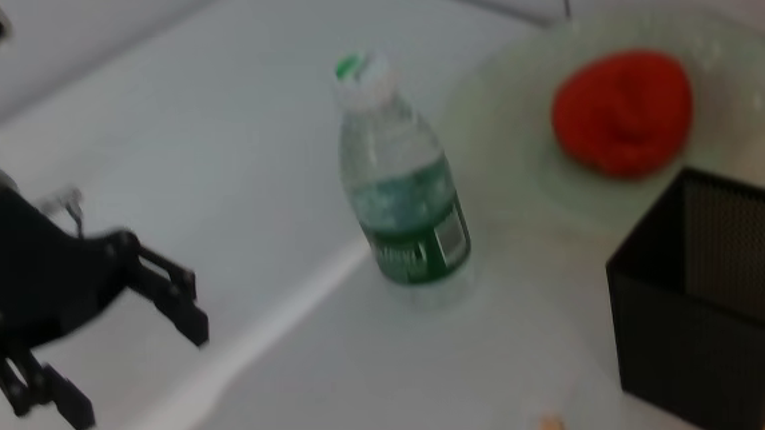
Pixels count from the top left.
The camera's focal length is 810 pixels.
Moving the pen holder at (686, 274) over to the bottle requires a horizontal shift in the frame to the left.
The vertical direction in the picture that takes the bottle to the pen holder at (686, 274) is down.
